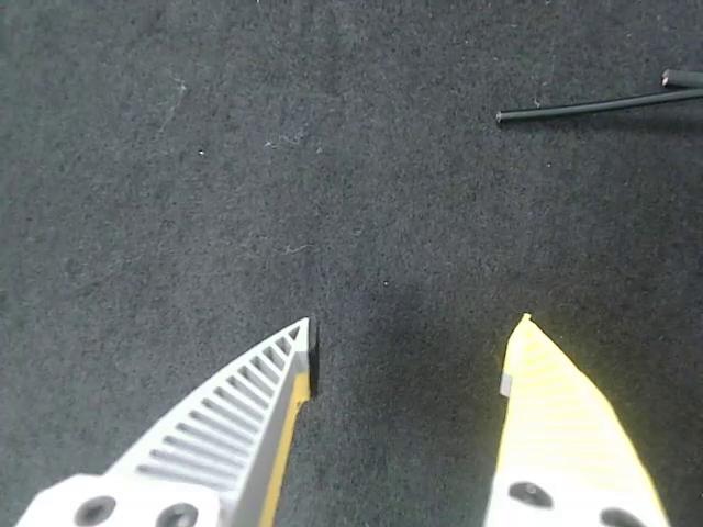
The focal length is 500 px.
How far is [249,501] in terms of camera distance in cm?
8.0

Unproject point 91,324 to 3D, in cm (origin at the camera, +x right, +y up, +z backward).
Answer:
(-8.2, -2.2, -16.5)

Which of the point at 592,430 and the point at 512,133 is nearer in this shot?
the point at 592,430

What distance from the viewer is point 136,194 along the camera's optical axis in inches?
6.65

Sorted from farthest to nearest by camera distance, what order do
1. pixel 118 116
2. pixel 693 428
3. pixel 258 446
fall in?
1. pixel 118 116
2. pixel 693 428
3. pixel 258 446

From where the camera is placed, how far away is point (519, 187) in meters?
0.159

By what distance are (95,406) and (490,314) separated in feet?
0.426

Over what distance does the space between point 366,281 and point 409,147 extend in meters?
0.046

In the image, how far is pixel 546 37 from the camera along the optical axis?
0.164m

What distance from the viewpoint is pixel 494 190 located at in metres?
0.160

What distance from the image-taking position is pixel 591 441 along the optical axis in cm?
8.9

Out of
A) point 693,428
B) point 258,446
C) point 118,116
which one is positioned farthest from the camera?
point 118,116

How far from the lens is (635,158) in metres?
0.158

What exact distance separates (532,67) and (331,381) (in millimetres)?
120

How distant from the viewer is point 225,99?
0.170 meters

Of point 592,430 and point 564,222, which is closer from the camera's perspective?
point 592,430

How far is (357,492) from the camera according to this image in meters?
0.153

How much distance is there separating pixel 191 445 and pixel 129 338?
0.286ft

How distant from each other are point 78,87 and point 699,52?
0.680 feet

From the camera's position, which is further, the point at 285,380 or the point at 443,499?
the point at 443,499

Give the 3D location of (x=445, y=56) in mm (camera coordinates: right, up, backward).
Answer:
(35, 67, -165)

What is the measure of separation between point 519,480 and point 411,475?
81mm

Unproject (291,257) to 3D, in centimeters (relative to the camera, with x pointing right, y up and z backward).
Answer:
(-1.6, 0.0, -16.3)
